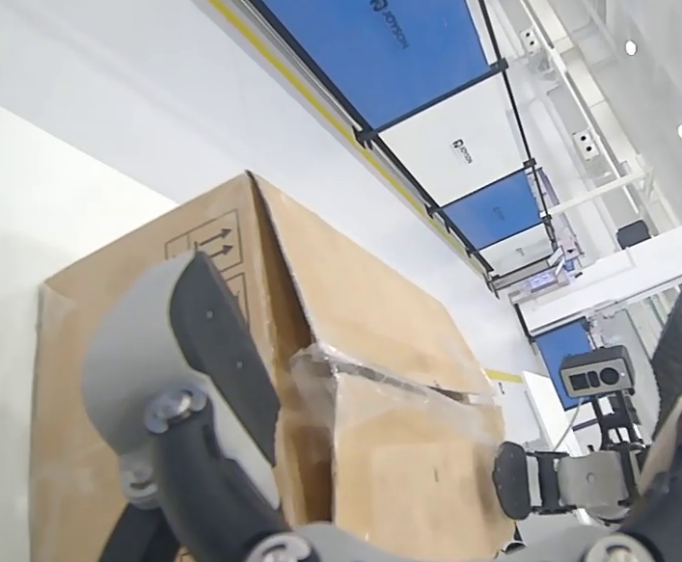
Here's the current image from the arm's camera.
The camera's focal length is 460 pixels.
[INFO] the spot at pixel (111, 14) depth from viewpoint: 1.51 metres
[INFO] the spot at pixel (571, 476) depth from viewpoint: 0.35 metres
[INFO] the spot at pixel (571, 476) → the spot at pixel (274, 21) length: 2.61 metres
[INFO] farthest of the spot at pixel (447, 251) and the spot at pixel (274, 21): the spot at pixel (447, 251)
